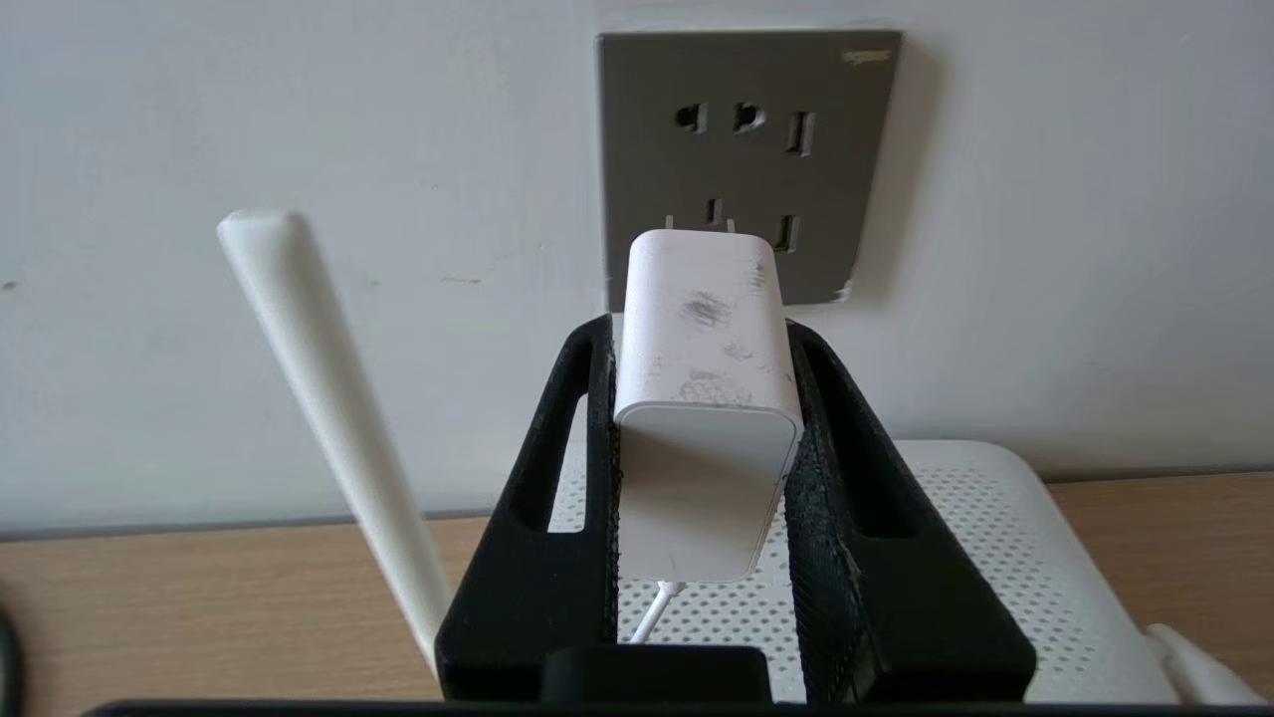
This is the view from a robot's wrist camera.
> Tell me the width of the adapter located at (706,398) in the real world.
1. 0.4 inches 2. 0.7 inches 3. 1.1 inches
3. 1.1 inches
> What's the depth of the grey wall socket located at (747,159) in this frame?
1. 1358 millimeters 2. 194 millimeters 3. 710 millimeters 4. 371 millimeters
2. 194 millimeters
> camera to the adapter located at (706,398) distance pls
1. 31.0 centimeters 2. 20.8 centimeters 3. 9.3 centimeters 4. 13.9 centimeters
3. 9.3 centimeters
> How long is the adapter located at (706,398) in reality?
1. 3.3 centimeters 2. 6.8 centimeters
2. 6.8 centimeters
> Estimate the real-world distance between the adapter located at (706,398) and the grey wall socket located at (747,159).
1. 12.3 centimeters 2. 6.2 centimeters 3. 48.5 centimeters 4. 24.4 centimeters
1. 12.3 centimeters
